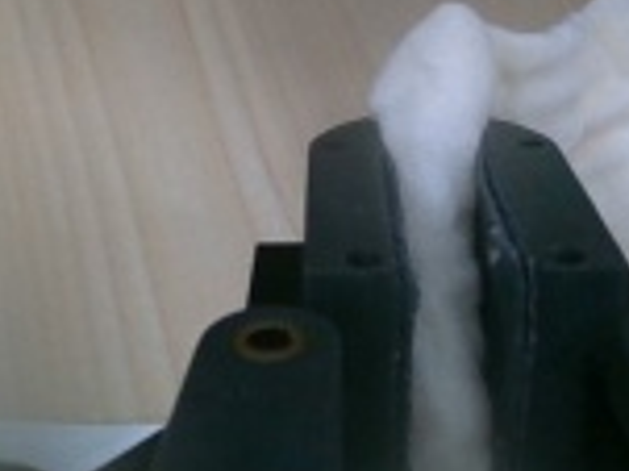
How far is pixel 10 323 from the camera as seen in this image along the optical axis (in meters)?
0.144

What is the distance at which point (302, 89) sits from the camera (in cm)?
15.3

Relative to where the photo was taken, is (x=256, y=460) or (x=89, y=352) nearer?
(x=256, y=460)

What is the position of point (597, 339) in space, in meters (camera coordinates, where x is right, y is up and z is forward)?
(0.023, -0.008, 0.073)

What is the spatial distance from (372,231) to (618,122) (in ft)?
0.195

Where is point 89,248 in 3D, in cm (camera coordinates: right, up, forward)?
(-3.6, -0.2, 14.7)

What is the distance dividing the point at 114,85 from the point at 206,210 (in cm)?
3.2

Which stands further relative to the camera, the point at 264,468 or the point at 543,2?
the point at 543,2

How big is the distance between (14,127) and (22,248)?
0.024 m

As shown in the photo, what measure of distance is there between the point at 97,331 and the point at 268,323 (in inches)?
2.97

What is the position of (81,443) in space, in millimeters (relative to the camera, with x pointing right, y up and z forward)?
(-32, -28, 128)

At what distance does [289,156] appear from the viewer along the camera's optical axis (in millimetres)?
148

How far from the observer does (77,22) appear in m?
0.167

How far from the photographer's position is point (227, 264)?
0.465 feet

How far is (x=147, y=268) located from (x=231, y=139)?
2.5 cm

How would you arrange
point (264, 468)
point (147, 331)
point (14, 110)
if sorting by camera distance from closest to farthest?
point (264, 468) < point (147, 331) < point (14, 110)

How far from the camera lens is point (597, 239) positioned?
7.6cm

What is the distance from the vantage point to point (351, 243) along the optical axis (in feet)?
0.258

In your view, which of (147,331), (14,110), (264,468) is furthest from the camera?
(14,110)

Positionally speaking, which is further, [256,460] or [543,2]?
[543,2]

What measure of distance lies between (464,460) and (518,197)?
0.080 feet

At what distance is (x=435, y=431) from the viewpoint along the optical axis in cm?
8.5

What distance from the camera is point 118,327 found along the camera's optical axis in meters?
0.141
